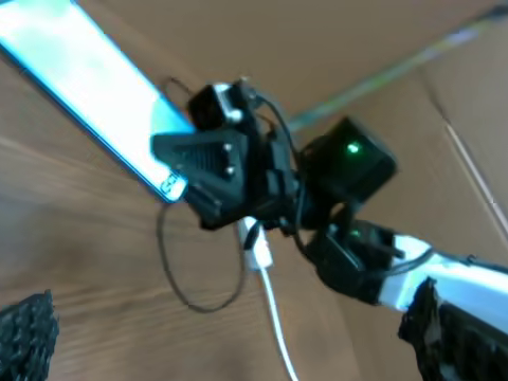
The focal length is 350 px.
### Does the phone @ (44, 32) sit on the left-hand side of the gripper in this picture?
Yep.

### How far must the jaws travel forward to reach the level of the phone? Answer in a sentence.
The phone is 15.5 cm ahead.

### In the gripper's own coordinates, how far up or down is the phone from its approach axis? Answer in a sentence.
I'd say 6.8 cm up.

